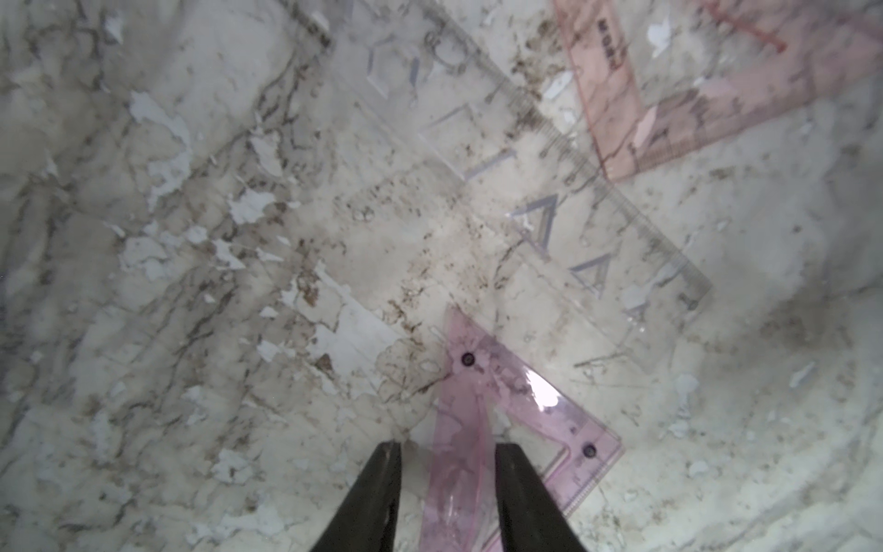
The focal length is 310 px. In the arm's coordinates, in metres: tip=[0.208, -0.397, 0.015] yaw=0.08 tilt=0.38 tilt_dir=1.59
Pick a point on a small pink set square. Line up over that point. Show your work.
Small pink set square: at (506, 396)
Where the gripper would land: (445, 450)
Error right in the image ≈ 0.018 m
Error up in the image ≈ 0.017 m
Image right, in the arm's axes = (cos(yaw), sin(yaw)) = (cos(0.08), sin(0.08)) = (0.997, 0.080)
Image up, in the arm's axes = (-sin(yaw), cos(yaw)) = (-0.080, 0.997)
Move = error right × image right + error up × image up = 0.018 × (0.997, 0.080) + 0.017 × (-0.080, 0.997) = (0.017, 0.018) m
Target = tip + move = (0.208, -0.397) + (0.017, 0.018) = (0.225, -0.379) m
Distance to move = √(0.017² + 0.018²) = 0.025 m
Lined up before moving (within 0.02 m)? 0.025 ≥ 0.02, so no
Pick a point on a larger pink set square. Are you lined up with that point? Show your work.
Larger pink set square: at (668, 96)
Where the gripper would land: (445, 450)
Error right in the image ≈ 0.062 m
Error up in the image ≈ 0.098 m
Image right, in the arm's axes = (cos(yaw), sin(yaw)) = (cos(0.08), sin(0.08)) = (0.997, 0.080)
Image up, in the arm's axes = (-sin(yaw), cos(yaw)) = (-0.080, 0.997)
Move = error right × image right + error up × image up = 0.062 × (0.997, 0.080) + 0.098 × (-0.080, 0.997) = (0.054, 0.103) m
Target = tip + move = (0.208, -0.397) + (0.054, 0.103) = (0.262, -0.294) m
Distance to move = √(0.054² + 0.103²) = 0.116 m
Lined up (within 0.02 m)? 0.116 ≥ 0.02, so no
